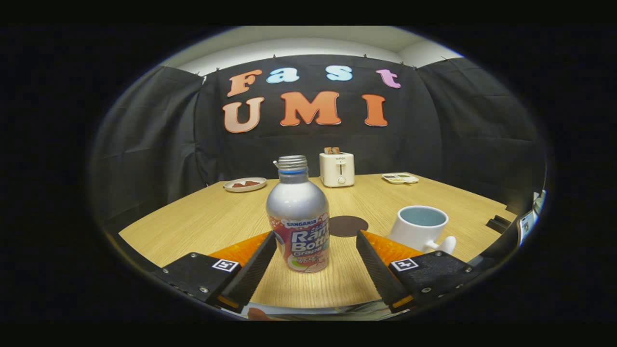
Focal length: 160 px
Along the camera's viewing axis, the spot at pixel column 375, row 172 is 0.868 meters out.
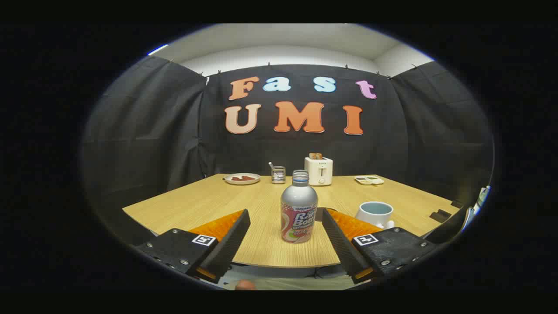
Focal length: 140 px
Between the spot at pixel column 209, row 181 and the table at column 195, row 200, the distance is 0.368 meters.
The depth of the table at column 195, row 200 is 0.447 meters.
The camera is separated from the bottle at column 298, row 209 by 0.215 meters.
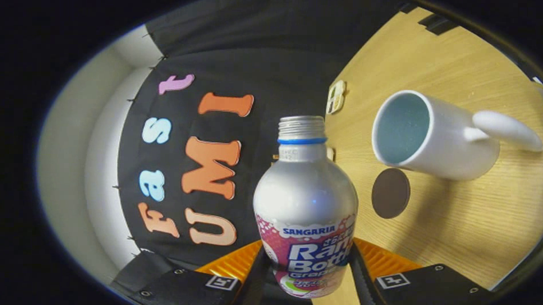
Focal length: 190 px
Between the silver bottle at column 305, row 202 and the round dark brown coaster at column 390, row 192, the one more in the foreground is the silver bottle.
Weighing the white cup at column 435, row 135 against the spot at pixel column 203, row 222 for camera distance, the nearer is the white cup at column 435, row 135.
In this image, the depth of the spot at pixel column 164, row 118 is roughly 0.792 meters.
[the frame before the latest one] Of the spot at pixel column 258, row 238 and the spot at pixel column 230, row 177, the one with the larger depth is the spot at pixel column 230, row 177.
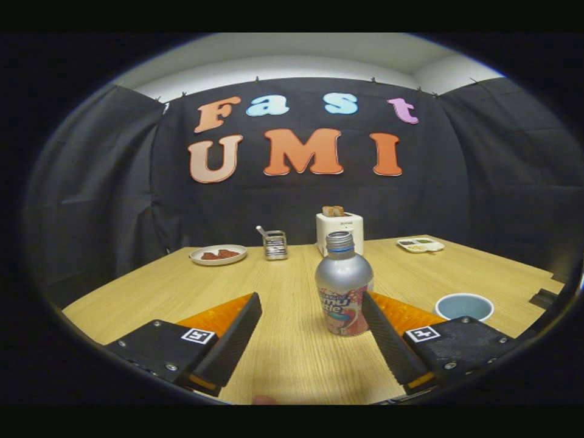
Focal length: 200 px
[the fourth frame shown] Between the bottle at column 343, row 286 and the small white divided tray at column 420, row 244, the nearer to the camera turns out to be the bottle.
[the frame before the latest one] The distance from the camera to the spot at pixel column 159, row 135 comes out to 0.798 meters.
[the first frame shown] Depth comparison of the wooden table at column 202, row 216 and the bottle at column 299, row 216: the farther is the wooden table.
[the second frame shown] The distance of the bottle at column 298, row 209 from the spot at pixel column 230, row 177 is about 0.708 meters.
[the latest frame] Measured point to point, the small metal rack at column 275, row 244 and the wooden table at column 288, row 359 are 0.465 meters apart.
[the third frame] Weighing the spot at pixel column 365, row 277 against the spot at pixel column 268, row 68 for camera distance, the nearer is the spot at pixel column 365, row 277.
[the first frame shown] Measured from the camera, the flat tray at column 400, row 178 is 0.611 meters away.
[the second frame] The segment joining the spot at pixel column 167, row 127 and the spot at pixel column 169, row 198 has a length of 0.671 meters.
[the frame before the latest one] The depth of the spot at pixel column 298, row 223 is 0.082 meters.
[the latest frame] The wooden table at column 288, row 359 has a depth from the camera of 0.182 meters.
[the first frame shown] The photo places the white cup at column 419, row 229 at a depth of 0.127 meters.
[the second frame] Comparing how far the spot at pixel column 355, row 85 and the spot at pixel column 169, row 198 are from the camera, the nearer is the spot at pixel column 169, row 198.
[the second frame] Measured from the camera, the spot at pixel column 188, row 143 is 0.949 meters away.
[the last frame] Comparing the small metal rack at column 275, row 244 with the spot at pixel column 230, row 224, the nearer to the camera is the small metal rack at column 275, row 244.
